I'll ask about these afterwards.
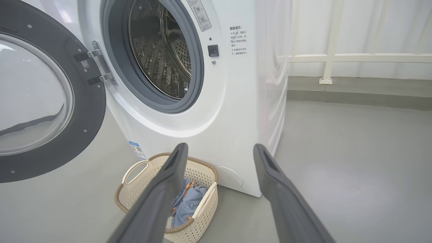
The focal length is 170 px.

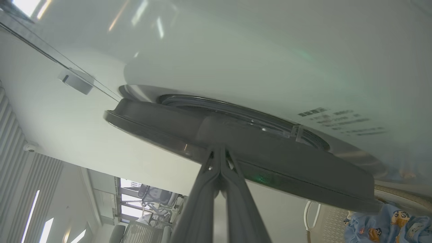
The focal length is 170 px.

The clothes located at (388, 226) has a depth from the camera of 36.9 cm.
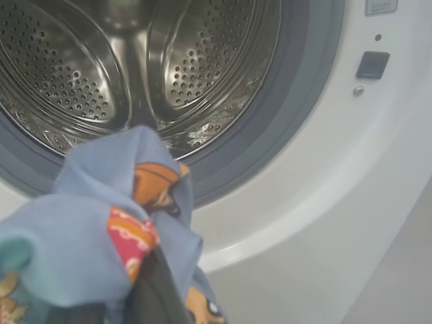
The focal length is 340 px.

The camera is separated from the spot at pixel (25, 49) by 53.9 cm.
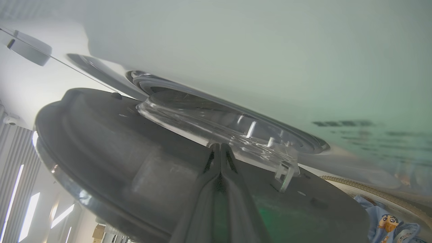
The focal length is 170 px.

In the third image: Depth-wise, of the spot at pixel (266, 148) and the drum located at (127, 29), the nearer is the spot at pixel (266, 148).
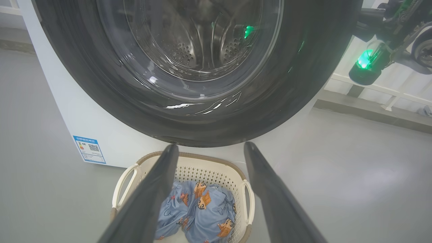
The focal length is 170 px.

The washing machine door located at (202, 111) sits 35.7 cm from the camera.
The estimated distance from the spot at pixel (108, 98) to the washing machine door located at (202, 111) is 19.4 cm.
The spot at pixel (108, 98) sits 33.5 cm from the camera.
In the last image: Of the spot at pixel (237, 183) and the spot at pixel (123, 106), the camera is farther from the spot at pixel (237, 183).
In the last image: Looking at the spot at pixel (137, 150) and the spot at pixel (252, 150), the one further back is the spot at pixel (137, 150).
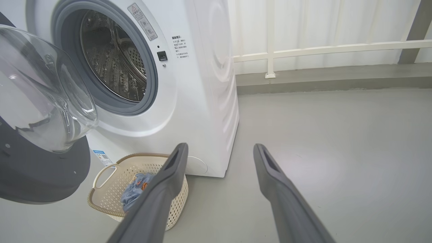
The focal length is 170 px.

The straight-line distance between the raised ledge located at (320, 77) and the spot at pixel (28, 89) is 136.6 cm.
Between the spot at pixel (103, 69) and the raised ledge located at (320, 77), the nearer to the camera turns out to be the spot at pixel (103, 69).
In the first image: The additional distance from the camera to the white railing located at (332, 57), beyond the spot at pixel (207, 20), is 64.1 cm.
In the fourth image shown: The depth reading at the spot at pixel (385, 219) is 34.1 cm.
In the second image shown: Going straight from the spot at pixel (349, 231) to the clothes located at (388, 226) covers 8.7 cm.
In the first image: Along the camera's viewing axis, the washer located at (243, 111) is 37.4 cm out.
